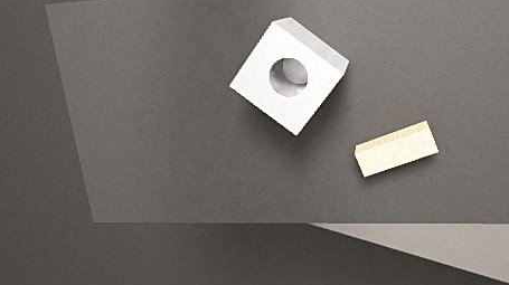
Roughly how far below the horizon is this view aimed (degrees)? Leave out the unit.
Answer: 66
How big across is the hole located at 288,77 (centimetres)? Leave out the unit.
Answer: 3.1
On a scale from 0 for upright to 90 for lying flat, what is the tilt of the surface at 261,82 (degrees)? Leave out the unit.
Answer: 90
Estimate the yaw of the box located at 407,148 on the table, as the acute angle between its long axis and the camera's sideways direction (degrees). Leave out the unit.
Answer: 26
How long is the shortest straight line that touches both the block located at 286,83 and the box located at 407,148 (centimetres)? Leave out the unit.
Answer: 5.5
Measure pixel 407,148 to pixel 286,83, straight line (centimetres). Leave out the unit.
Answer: 12.1
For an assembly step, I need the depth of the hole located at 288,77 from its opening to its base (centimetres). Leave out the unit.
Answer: 5.5
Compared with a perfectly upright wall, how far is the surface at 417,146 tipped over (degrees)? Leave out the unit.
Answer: 90
